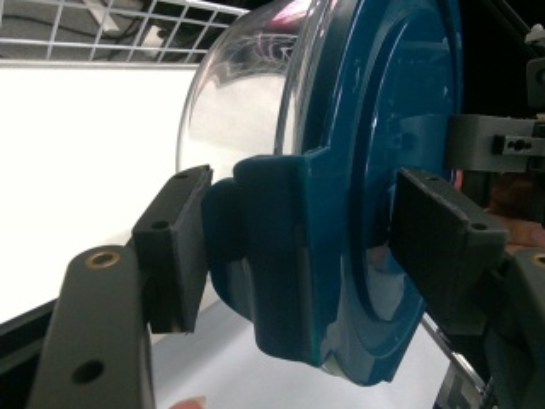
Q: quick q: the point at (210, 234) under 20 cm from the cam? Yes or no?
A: yes
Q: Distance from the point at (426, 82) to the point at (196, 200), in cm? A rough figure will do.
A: 10 cm
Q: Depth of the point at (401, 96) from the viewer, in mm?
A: 124 mm
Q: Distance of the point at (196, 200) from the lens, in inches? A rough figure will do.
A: 4 in
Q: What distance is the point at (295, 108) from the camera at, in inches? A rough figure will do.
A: 4 in
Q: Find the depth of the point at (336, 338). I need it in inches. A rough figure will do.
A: 4 in
